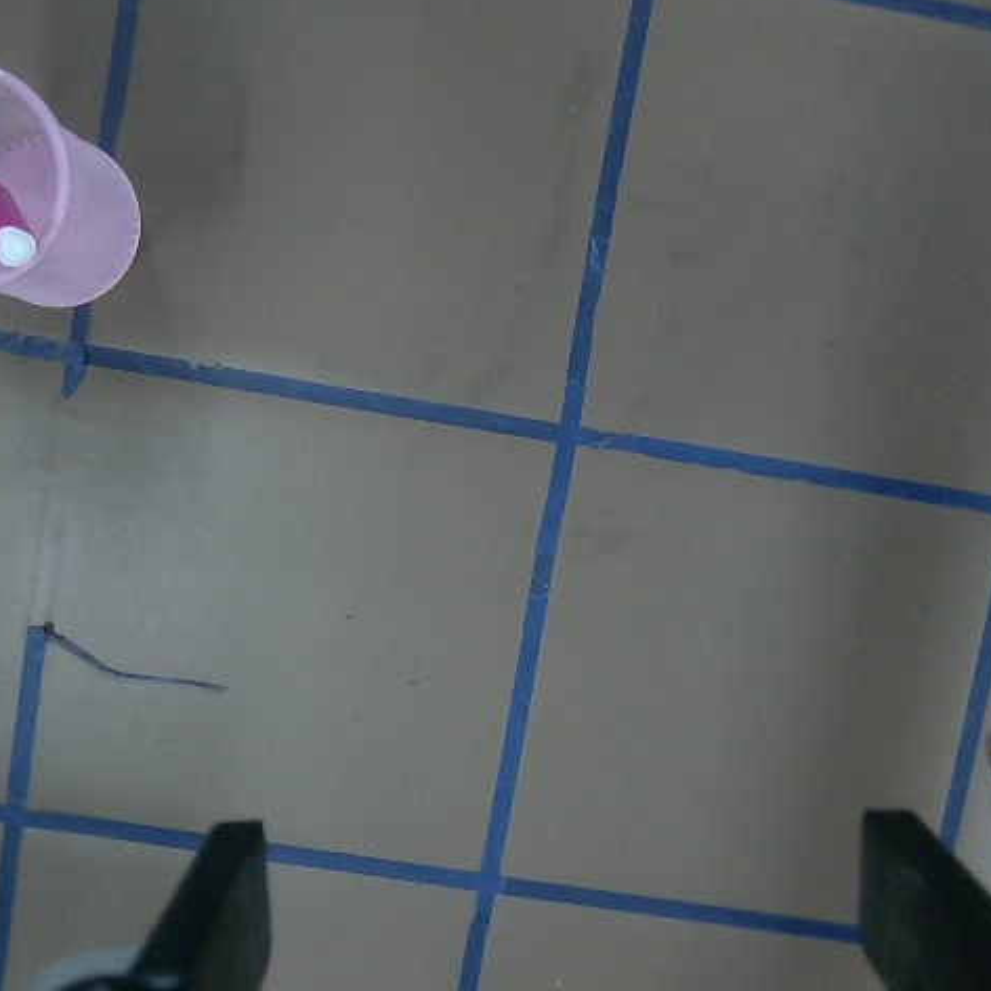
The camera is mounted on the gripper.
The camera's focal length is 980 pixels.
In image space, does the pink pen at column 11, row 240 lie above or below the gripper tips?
In the picture, the pink pen at column 11, row 240 is above the gripper tips.
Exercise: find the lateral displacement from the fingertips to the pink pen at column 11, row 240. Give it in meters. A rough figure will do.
Roughly 0.19 meters left for the pink pen at column 11, row 240.
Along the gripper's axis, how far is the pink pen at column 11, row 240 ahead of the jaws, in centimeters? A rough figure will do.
It's 22 centimeters.
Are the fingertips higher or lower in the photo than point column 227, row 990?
The fingertips are higher in the photo.
